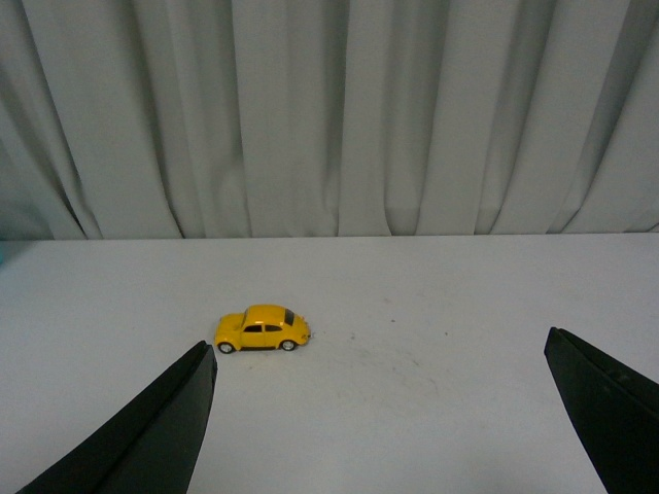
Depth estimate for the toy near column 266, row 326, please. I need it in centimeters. About 43.2 cm
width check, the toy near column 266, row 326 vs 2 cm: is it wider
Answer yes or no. Yes
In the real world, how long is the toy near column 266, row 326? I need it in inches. About 3.9 in
